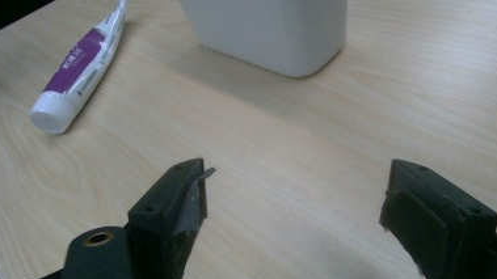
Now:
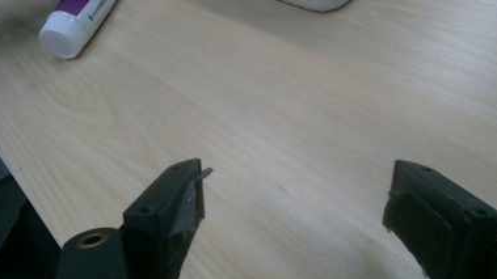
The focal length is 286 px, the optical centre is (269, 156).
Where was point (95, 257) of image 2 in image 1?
on the gripper
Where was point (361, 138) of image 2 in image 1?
[336, 218]
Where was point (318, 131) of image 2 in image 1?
[292, 211]
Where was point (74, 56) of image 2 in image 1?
[63, 131]
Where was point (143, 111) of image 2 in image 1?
[124, 190]
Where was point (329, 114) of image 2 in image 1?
[304, 191]
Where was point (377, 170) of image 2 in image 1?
[352, 256]
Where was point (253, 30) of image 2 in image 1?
[232, 100]
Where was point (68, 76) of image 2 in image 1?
[56, 152]
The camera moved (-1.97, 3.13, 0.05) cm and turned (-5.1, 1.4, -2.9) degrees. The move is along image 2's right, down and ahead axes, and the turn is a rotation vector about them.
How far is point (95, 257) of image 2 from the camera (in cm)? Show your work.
In image 1: it moves with the camera, so can't triangulate
Depth ≈ 5.7 cm
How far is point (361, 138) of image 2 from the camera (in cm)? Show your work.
In image 1: (336, 218)
Lens distortion: small
Corrected for the turn = (336, 218) rotated by (5.1, -1.4, 2.9) degrees = (325, 195)
Parallax in y = 195 - 138 = 57 px
Pixels from centre = 195 - 156 = 39 px
Depth = (focal length * move down - pixels from centre * move ahead) / parallax = (286 * 3.13 - 39 * 0.05) / 57 = (895.18 - 1.95) / 57 = 893.23 / 57 = 15.7 cm
